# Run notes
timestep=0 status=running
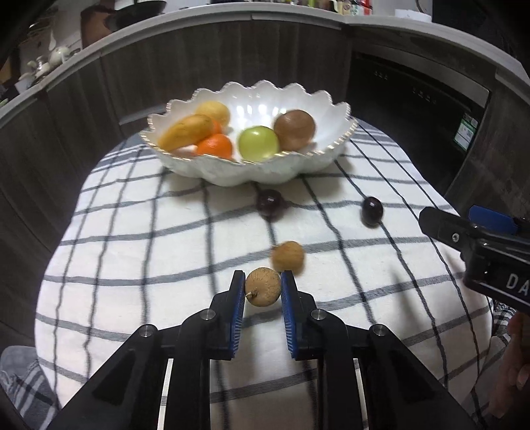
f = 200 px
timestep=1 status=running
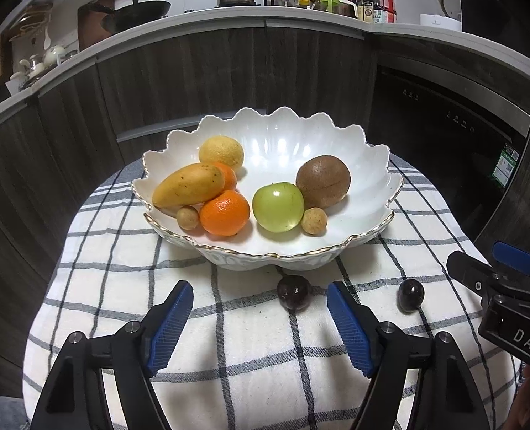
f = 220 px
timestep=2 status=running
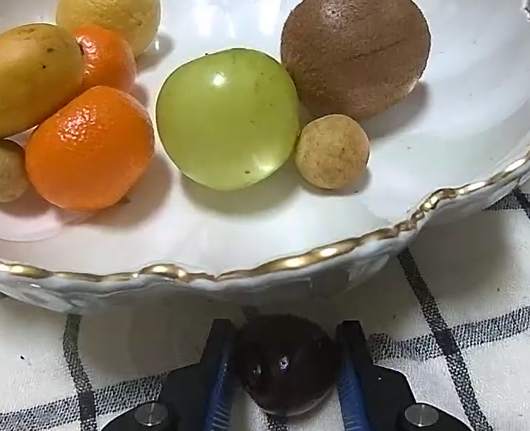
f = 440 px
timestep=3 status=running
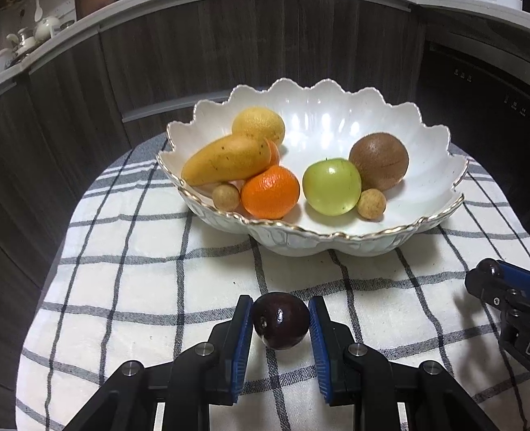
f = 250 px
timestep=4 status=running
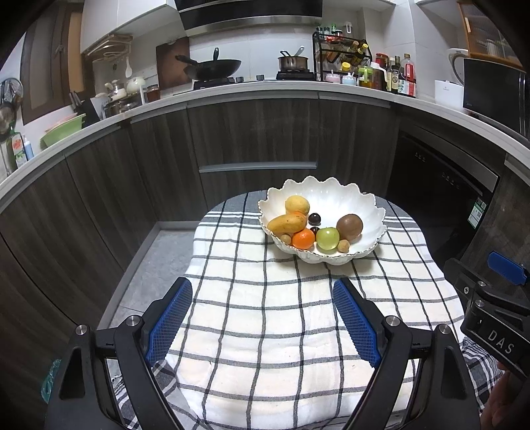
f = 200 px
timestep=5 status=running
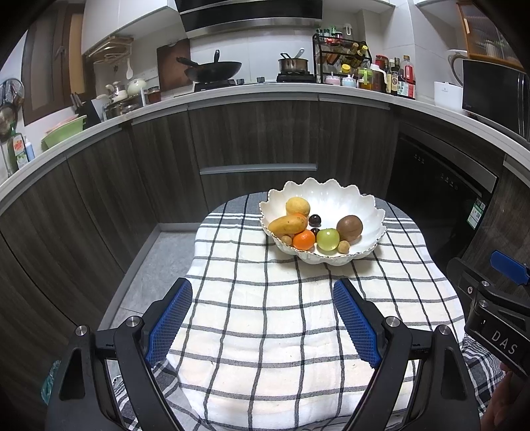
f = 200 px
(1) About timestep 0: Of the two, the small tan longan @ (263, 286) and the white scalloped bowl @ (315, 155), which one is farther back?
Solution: the white scalloped bowl
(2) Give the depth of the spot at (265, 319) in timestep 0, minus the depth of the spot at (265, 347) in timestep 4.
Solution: -124 mm
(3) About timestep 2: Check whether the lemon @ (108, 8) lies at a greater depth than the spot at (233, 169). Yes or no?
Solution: yes
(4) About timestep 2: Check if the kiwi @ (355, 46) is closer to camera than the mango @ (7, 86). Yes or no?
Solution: no
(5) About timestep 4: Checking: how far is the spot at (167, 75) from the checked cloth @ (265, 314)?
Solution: about 1578 mm
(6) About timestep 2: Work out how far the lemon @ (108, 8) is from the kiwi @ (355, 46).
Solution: about 120 mm
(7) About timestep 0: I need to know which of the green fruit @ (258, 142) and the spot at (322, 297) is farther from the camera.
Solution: the green fruit @ (258, 142)
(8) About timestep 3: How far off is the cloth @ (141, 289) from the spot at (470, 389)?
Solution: about 255 mm
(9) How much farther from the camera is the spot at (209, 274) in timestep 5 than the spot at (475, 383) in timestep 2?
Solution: 269 mm
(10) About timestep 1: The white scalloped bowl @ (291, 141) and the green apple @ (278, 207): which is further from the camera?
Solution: the white scalloped bowl
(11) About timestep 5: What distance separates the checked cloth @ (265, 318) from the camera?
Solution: about 303 mm
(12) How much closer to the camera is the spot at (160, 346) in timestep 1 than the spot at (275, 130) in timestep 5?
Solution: 770 mm
